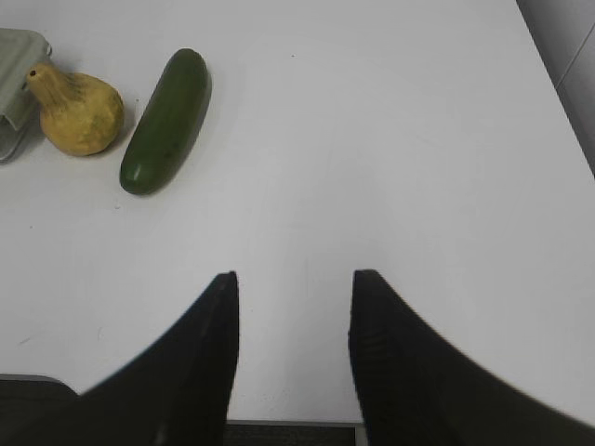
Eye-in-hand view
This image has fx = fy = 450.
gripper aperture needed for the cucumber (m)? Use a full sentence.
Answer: The span of the cucumber from edge to edge is 0.05 m.
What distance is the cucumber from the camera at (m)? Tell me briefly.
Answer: The depth at the cucumber is 0.42 m.
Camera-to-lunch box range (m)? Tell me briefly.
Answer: The lunch box sits 0.42 m from the camera.
